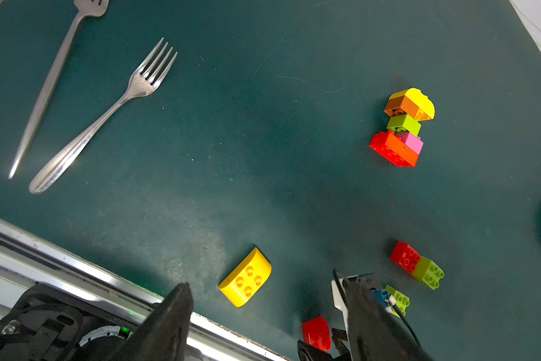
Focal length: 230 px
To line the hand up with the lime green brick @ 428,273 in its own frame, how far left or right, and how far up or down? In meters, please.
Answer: right 0.229, then down 0.193
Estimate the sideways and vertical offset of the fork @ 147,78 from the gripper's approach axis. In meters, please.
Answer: left 0.137, then up 0.055
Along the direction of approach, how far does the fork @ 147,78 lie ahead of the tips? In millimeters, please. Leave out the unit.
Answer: 208
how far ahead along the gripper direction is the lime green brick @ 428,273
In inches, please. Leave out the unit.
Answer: 6.9
